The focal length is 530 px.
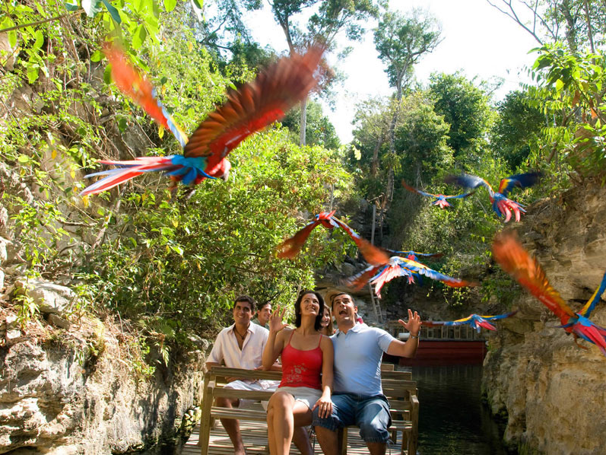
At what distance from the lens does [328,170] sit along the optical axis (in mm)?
6869

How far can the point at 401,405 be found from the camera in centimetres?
318

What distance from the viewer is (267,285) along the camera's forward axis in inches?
267

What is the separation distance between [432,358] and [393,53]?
12.7m

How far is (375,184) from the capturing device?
20.5 m

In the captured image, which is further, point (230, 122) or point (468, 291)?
point (468, 291)

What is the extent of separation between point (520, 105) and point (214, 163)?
48.5 feet

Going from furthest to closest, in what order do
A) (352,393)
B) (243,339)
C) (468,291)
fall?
(468,291), (243,339), (352,393)

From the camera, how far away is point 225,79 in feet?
20.5

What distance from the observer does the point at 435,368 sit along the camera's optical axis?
14.4 meters

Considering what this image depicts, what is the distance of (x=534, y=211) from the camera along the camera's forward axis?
6.54m

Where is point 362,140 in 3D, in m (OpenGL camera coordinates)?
(2.39, 3.51, -21.42)

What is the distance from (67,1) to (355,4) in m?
16.2

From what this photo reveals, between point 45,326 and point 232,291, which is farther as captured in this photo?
point 232,291

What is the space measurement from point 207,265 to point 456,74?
17201 mm

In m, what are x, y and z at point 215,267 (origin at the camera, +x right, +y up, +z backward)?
(-0.97, -0.44, -5.92)

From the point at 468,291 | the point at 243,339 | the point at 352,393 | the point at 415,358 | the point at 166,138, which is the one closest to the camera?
the point at 352,393

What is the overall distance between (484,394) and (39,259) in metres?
7.69

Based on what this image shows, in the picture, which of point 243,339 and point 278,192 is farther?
point 278,192

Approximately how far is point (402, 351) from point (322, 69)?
64.6 inches

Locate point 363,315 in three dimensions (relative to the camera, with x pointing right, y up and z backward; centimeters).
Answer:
(206, -296, -1794)

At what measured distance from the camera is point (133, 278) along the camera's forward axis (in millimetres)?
5152

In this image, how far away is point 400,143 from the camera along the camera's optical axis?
19556 mm
